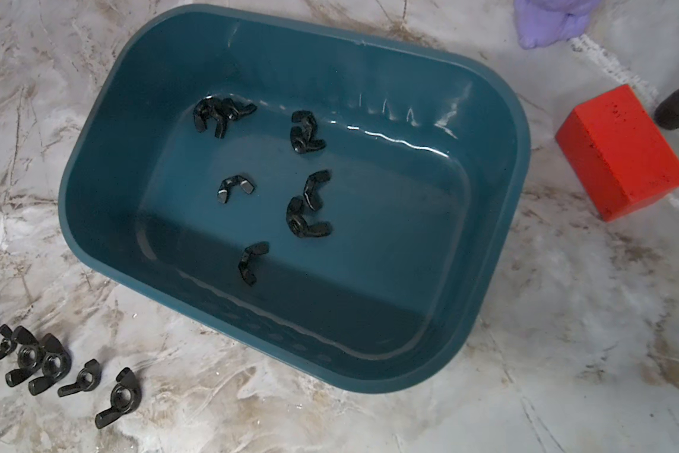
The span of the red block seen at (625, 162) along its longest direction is 6.0 cm.
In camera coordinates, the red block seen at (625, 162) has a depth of 20.5 cm.
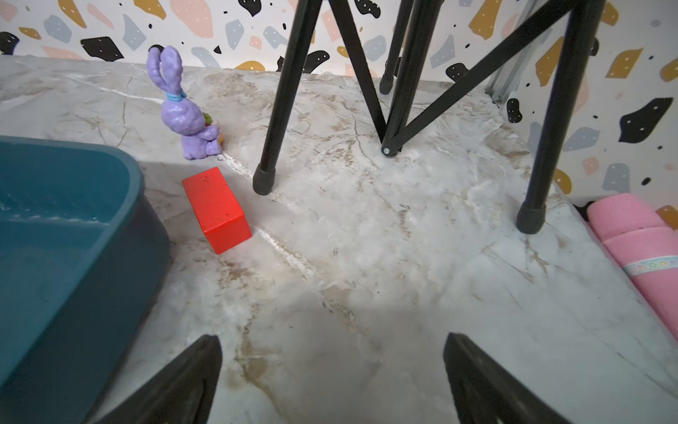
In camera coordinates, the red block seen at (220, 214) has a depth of 16.7 cm.
